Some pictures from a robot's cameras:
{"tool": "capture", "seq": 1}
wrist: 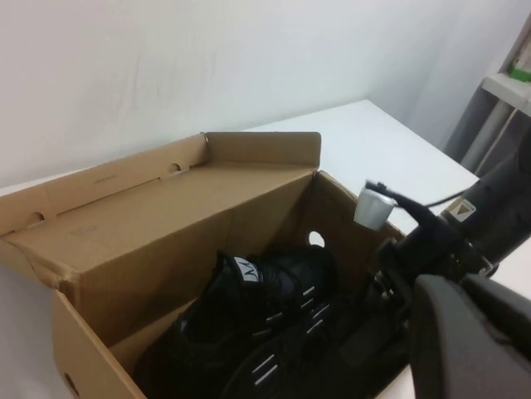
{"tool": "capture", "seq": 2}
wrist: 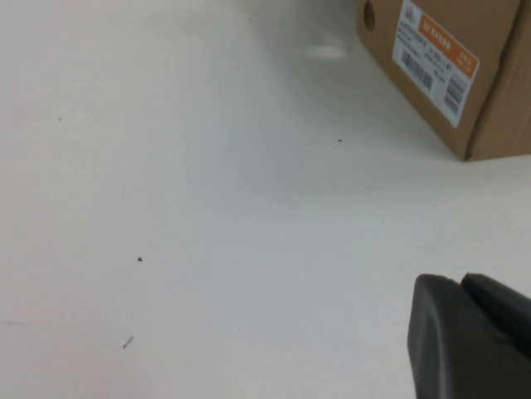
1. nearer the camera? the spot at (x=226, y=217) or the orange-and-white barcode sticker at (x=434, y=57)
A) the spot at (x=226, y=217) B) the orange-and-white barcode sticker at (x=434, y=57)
A)
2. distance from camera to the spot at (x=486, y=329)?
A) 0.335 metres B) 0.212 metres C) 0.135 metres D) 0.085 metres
D)
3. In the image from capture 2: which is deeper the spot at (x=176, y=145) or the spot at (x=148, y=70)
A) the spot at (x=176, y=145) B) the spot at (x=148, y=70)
B)
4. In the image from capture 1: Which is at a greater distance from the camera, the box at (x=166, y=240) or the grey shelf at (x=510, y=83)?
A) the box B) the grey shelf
B)
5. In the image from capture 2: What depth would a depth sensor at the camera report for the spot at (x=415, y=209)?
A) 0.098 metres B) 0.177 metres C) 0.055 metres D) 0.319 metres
D)
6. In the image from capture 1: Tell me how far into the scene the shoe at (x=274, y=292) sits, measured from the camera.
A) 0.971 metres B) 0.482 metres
B)
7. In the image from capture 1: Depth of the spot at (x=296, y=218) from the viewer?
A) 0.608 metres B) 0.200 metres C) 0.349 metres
A)
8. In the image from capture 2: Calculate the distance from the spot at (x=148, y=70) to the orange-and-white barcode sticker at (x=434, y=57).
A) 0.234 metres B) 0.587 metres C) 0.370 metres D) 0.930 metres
A)
